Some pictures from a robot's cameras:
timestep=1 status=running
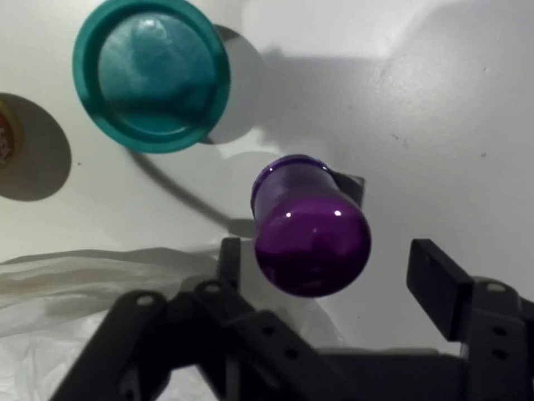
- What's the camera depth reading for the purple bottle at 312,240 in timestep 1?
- About 14.9 centimeters from the camera.
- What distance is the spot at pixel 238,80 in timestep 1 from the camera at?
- Roughly 18.6 centimeters from the viewpoint.
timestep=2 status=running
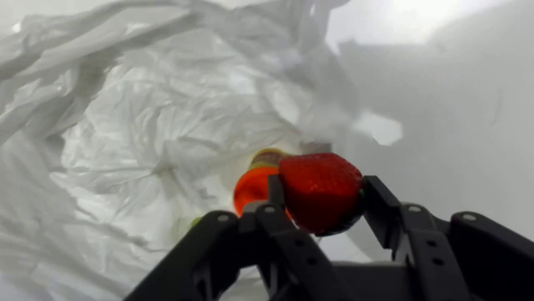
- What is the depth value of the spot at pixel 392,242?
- That's 13.2 centimeters.
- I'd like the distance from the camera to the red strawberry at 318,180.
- It's roughly 14.8 centimeters from the lens.
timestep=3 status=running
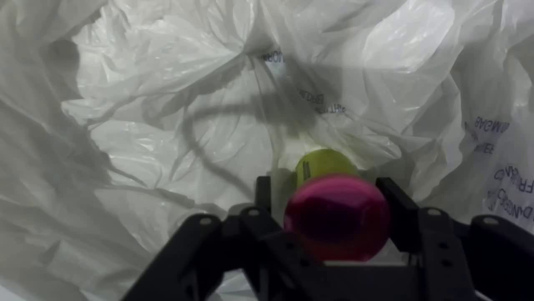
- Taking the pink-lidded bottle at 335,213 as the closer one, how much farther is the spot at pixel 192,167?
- The spot at pixel 192,167 is 5.9 centimeters farther back.
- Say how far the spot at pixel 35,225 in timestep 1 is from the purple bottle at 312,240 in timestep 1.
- The distance is about 14.7 centimeters.
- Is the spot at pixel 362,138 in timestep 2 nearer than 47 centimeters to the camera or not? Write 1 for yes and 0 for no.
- 1
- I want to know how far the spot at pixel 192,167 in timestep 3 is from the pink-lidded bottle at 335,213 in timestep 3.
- 9.9 centimeters or so.
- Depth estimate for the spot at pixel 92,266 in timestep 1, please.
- The camera is 21.2 centimeters from the spot at pixel 92,266 in timestep 1.
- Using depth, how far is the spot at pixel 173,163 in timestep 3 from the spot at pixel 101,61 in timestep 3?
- Roughly 7.0 centimeters in a straight line.
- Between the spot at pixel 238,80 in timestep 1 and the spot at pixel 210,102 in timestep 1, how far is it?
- It comes to 6.1 centimeters.
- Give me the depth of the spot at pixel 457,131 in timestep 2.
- Estimated at 25.4 centimeters.
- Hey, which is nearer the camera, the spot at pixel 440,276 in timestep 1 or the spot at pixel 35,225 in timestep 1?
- The spot at pixel 440,276 in timestep 1 is closer to the camera.
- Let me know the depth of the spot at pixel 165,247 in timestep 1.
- I'd say 21.5 centimeters.
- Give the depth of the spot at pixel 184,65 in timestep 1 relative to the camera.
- The spot at pixel 184,65 in timestep 1 sits about 12.9 centimeters away.
